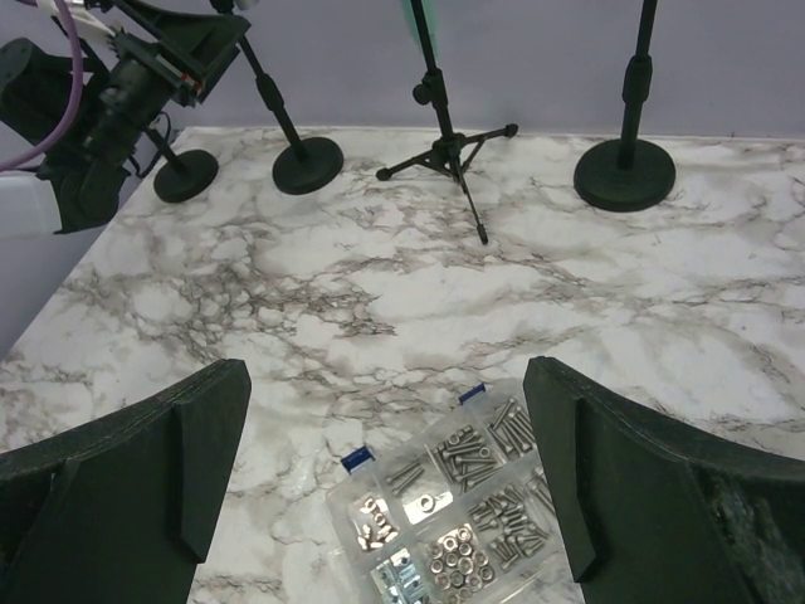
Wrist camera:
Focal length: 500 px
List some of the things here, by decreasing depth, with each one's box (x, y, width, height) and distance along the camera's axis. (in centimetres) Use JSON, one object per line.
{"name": "black round base stand", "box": [153, 150, 66, 54], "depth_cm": 78.2}
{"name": "black tripod", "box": [211, 0, 132, 195], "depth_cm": 72.0}
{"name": "black round base stand", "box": [273, 137, 70, 58], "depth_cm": 71.6}
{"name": "black tripod", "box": [376, 0, 142, 245], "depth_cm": 58.8}
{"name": "black round base stand", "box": [574, 140, 101, 73], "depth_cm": 56.9}
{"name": "black tripod", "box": [574, 0, 101, 211], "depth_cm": 56.0}
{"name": "clear plastic organizer box", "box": [327, 380, 234, 224], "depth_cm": 42.2}
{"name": "silver metal nut", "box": [458, 557, 16, 18], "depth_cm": 39.7}

